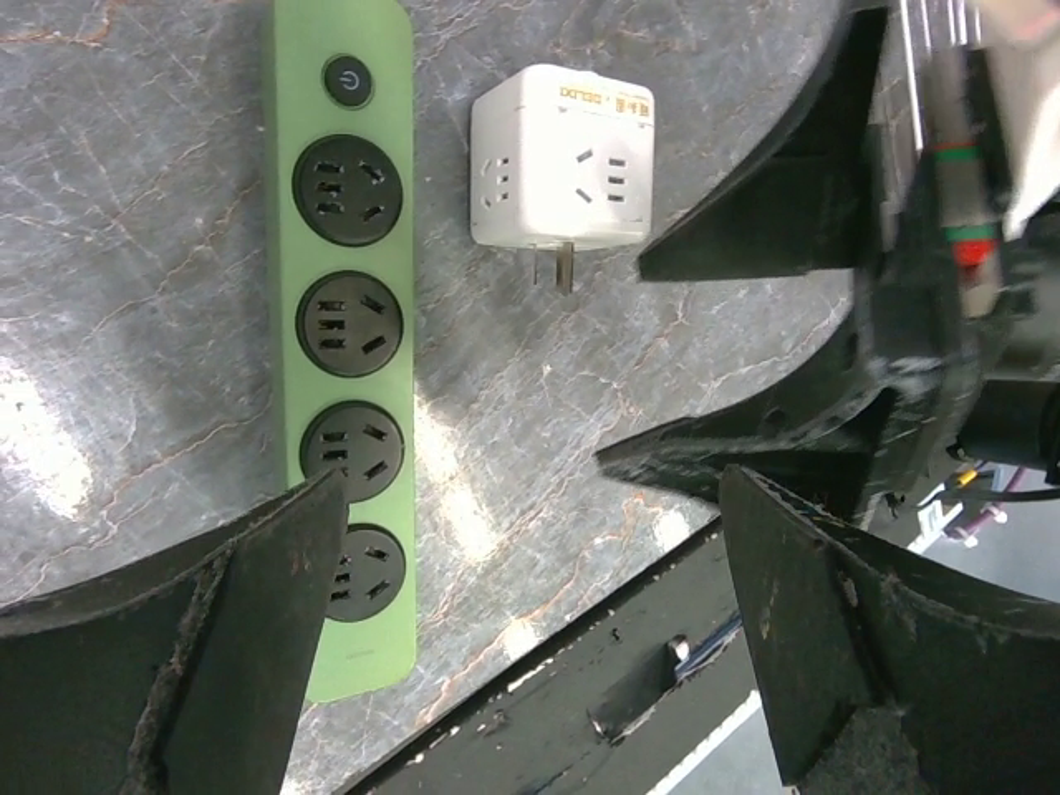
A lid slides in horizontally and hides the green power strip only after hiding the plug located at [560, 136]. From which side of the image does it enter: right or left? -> right
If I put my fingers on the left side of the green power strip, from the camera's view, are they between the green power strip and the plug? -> no
